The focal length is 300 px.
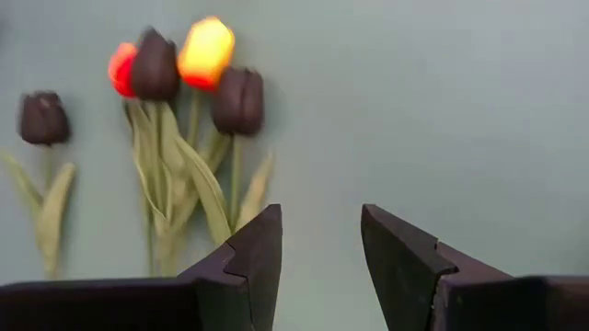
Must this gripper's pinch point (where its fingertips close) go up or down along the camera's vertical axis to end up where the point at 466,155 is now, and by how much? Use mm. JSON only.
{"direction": "up", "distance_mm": 24}

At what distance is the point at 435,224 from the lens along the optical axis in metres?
0.17

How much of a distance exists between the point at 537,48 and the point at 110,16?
0.31 m

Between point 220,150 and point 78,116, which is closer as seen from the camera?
point 220,150

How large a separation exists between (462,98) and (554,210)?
73 mm

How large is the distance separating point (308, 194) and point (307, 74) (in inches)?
3.06

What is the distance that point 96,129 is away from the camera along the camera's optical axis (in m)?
0.26

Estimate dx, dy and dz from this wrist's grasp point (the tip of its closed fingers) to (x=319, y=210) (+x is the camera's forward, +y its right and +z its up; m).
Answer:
(0.081, 0.002, -0.010)

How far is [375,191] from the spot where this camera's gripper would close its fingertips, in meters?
0.08

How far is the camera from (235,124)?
0.609 ft

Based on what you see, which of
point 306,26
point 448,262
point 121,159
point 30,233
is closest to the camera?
point 448,262

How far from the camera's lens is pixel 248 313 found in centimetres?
5.6

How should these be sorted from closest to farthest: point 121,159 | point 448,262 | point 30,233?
point 448,262 → point 121,159 → point 30,233

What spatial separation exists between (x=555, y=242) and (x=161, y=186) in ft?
0.78

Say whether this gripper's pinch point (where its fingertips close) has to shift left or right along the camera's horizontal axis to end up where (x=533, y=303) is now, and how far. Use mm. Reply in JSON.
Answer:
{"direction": "right", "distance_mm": 20}

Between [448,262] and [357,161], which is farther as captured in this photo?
[357,161]

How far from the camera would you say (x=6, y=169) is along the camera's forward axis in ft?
0.97

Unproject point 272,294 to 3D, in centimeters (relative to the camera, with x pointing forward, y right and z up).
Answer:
(8.2, -0.8, -3.6)

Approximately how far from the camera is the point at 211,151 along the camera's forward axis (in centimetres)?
20.5

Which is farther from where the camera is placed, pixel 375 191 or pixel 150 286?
pixel 375 191

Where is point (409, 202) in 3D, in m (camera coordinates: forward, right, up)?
(0.173, 0.063, -0.022)

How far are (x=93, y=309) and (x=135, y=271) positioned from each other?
0.24 metres

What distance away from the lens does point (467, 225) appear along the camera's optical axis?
16.3cm

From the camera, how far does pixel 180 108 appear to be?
21.7 centimetres

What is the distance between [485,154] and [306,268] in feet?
0.41

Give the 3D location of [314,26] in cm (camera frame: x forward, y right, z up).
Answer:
(19.3, 0.9, 9.0)

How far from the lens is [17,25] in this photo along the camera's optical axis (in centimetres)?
29.0
